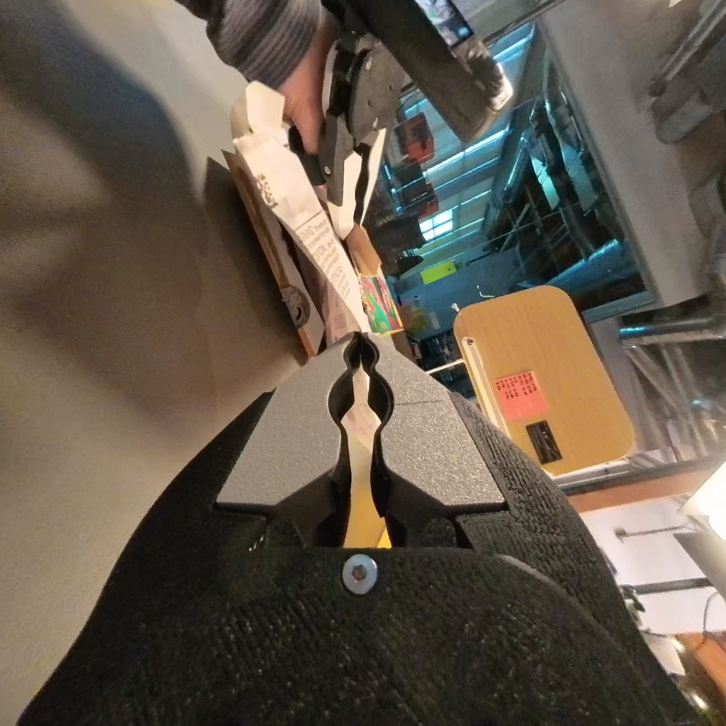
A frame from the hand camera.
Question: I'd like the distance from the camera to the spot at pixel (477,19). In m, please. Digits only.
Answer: 2.719

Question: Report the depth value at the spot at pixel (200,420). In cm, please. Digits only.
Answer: 15.8

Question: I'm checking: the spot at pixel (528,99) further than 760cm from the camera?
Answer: No

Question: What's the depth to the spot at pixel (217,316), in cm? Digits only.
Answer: 19.5

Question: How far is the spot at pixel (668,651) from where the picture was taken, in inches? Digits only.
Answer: 59.0

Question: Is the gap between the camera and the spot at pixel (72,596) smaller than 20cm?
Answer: Yes

